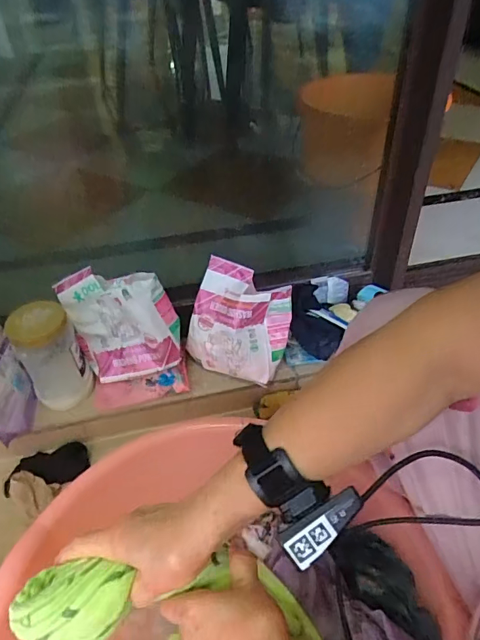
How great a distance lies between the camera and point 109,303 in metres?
0.769

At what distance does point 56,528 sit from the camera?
21.22 inches

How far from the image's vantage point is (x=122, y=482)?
1.912ft

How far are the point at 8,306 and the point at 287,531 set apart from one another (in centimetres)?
110.3

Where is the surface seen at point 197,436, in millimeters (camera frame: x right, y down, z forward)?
(-59, 159, 618)

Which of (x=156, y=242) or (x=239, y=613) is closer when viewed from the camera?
(x=239, y=613)

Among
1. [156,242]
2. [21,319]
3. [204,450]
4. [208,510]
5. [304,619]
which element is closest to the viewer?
[208,510]

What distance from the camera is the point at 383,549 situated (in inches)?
20.22

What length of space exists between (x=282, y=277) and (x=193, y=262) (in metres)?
0.343

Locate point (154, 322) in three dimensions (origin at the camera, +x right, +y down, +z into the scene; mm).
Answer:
(-142, 4, 747)

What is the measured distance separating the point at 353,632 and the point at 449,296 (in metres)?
0.352

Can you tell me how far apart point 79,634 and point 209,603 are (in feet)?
0.359

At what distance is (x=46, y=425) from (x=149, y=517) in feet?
1.605

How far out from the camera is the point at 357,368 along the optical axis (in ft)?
1.018

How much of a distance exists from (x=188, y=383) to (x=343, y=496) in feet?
1.649

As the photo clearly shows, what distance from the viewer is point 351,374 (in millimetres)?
311

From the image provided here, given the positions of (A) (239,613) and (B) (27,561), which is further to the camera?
(B) (27,561)

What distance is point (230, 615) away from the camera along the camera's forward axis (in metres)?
0.318

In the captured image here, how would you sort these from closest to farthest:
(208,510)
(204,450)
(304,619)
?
(208,510)
(304,619)
(204,450)

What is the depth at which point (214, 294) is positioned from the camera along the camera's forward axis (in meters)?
0.804

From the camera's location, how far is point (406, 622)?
1.494 ft

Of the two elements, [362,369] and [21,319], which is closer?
[362,369]

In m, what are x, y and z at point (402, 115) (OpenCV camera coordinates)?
(0.252, -0.316, 0.699)
